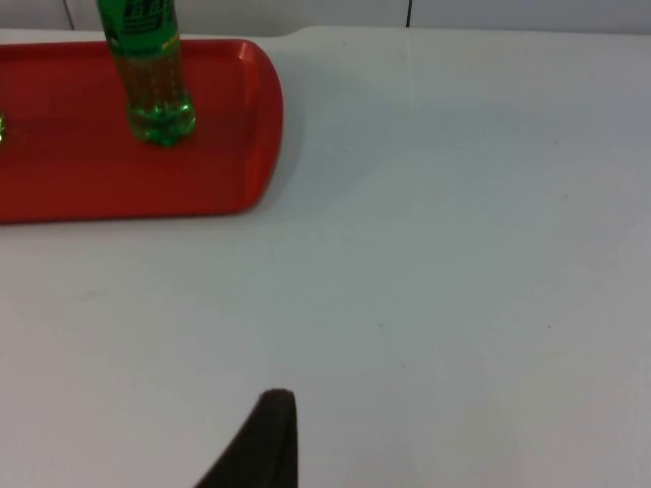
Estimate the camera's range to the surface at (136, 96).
54.7 cm
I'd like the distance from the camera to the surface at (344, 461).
39.5 cm
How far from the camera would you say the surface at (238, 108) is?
62.2 cm
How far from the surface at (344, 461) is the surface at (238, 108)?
37.4 cm
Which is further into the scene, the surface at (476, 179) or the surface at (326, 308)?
the surface at (476, 179)
